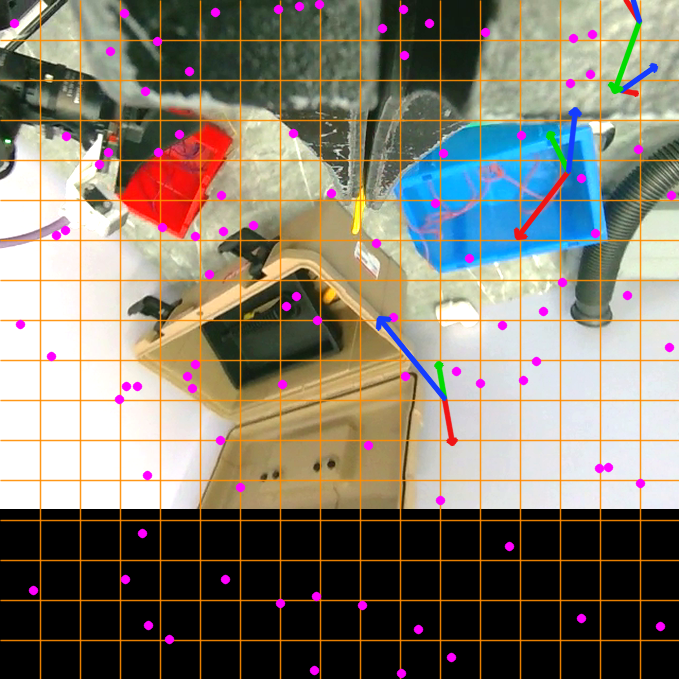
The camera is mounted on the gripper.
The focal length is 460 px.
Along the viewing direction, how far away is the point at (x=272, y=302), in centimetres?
It's roughly 83.9cm from the lens.
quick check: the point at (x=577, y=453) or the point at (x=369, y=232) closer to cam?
Closer: the point at (x=577, y=453)
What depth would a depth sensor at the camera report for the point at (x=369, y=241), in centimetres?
Roughly 72.7cm.
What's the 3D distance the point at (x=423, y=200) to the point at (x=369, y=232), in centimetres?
Close to 10.9cm.
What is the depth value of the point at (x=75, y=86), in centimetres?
It's 37.9cm away.
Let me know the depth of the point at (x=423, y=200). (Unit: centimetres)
Depth: 66.8cm.
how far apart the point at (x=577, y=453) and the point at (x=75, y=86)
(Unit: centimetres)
roughly 66.6cm
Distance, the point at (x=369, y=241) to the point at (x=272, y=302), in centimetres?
That's roughly 23.1cm.
